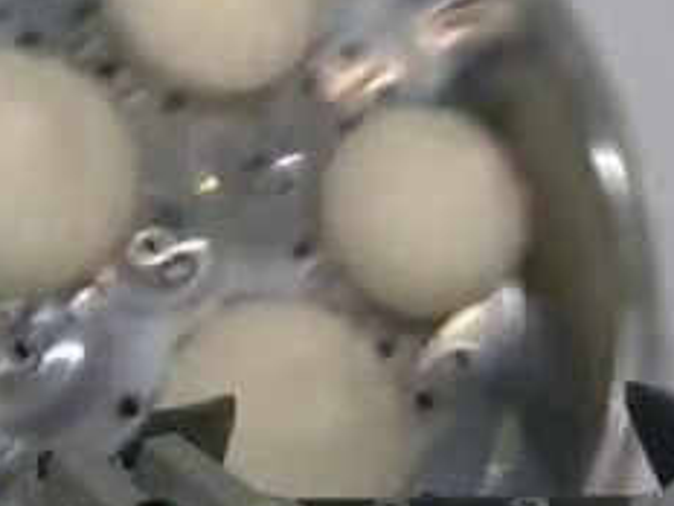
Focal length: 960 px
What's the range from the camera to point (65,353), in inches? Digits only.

11.5

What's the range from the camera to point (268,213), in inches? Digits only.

13.3

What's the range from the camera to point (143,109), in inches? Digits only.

13.1

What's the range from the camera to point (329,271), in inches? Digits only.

13.4

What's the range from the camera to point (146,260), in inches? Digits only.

12.4

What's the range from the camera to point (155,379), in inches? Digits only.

11.9

